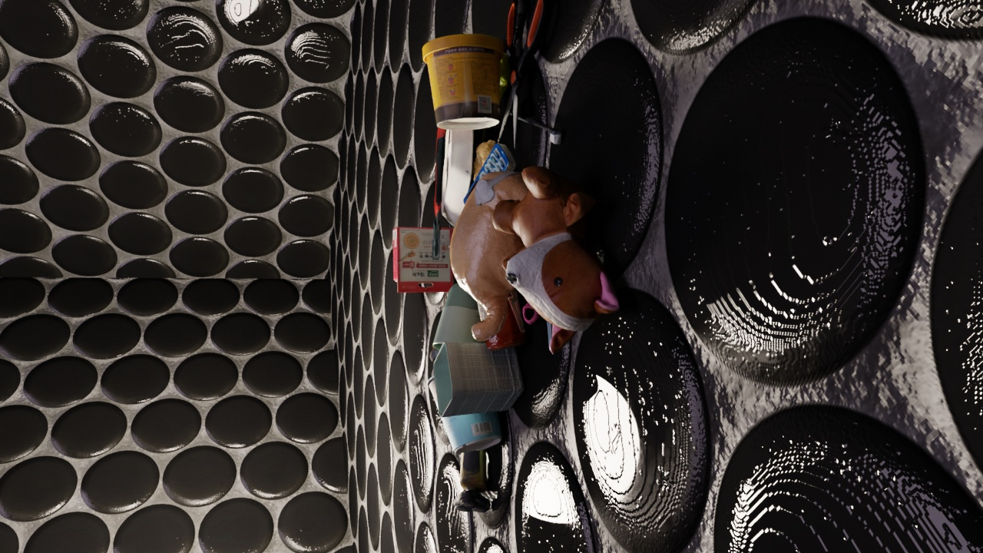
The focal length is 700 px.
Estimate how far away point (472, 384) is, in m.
0.990
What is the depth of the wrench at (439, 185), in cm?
124.6
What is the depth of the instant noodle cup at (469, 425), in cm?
111.3
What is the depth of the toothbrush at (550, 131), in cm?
96.3
